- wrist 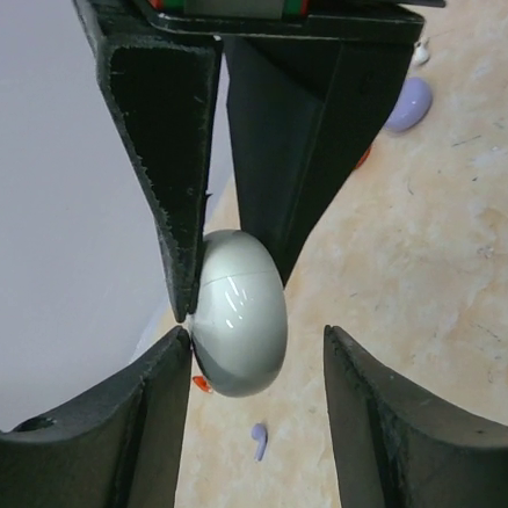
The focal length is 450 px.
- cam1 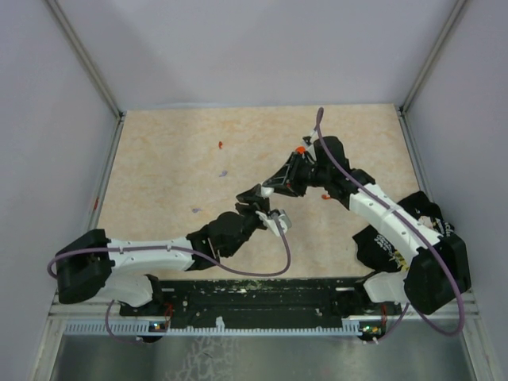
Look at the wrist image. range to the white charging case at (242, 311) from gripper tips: 33 millimeters.
